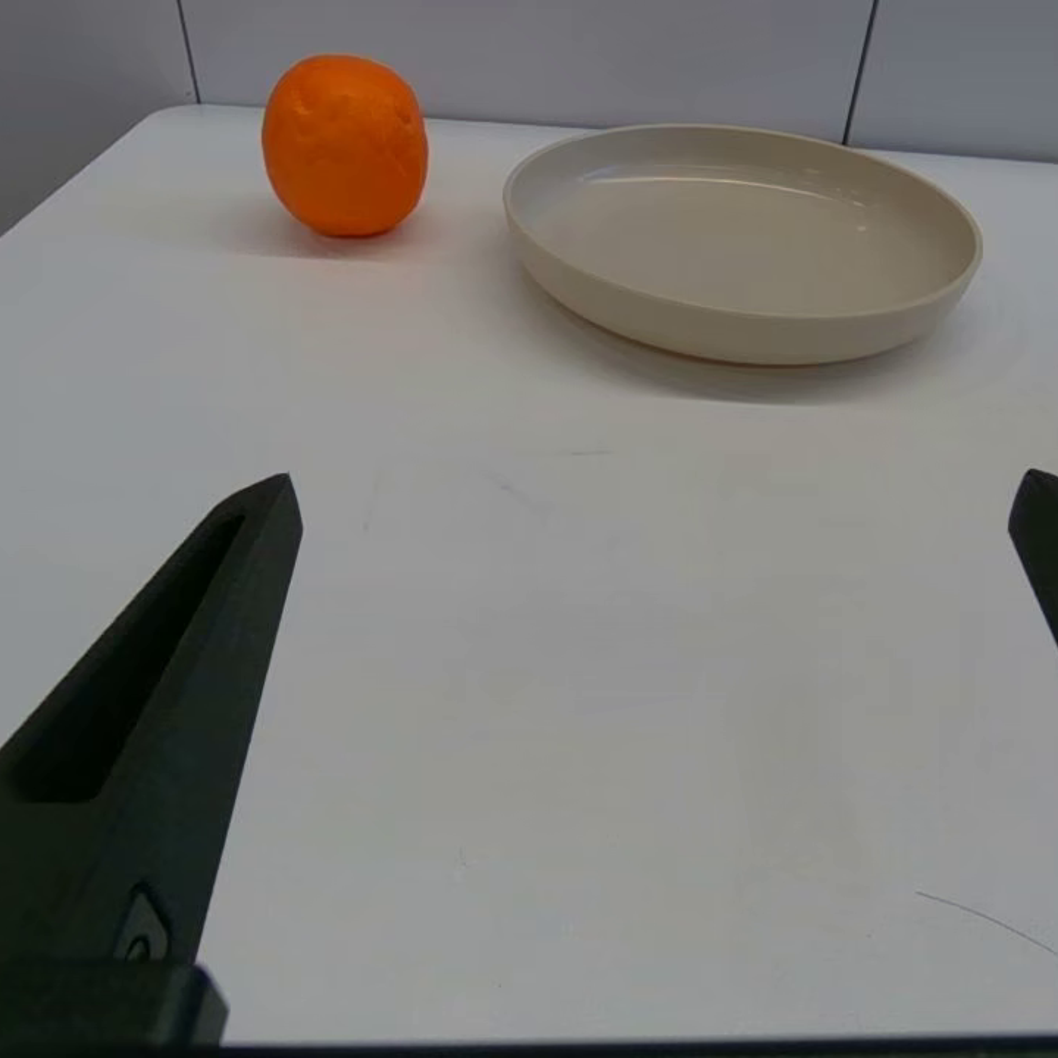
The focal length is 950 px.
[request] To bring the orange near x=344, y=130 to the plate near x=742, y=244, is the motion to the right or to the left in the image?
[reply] Right.
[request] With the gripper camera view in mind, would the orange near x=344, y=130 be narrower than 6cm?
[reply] No.
